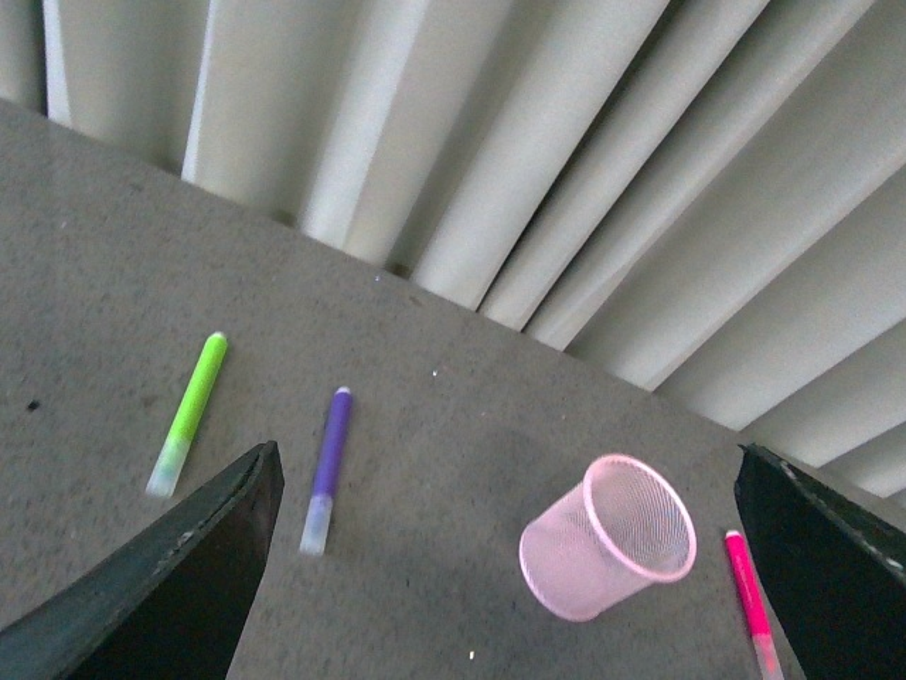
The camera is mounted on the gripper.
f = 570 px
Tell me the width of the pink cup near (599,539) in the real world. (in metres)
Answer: Approx. 0.077 metres.
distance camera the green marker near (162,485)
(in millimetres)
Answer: Approx. 343 millimetres.
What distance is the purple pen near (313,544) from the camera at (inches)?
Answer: Approx. 14.3 inches.
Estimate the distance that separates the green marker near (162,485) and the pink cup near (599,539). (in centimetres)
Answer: Approx. 27.3 centimetres.
